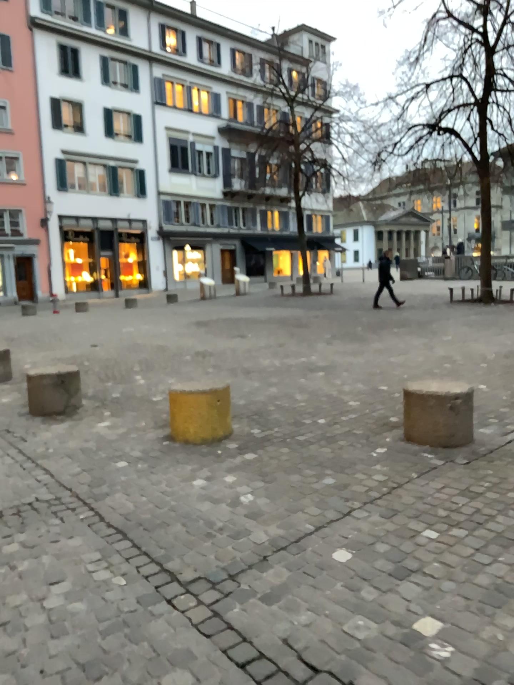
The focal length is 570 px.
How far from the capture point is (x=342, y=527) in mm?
2932

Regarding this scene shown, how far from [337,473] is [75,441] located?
2.23 meters

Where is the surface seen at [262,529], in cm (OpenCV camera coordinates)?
(3, 101, 296)

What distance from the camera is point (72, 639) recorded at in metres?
2.12

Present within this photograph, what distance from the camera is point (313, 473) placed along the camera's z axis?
3682 mm

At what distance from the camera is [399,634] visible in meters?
2.09

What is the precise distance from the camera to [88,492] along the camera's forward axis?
3.59 metres

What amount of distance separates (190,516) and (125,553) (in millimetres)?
474

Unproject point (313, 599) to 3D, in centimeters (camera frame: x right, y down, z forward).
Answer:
(23, 108, 233)

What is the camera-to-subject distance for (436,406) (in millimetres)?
4035

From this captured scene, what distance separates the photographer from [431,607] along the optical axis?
7.31 ft

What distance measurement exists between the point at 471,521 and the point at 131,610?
1715 mm

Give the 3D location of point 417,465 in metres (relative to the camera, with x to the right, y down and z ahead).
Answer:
(1.06, 0.85, 3.74)

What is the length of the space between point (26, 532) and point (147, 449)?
4.44 ft

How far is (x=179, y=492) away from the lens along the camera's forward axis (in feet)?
11.5

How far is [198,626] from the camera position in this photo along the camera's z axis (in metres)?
2.20
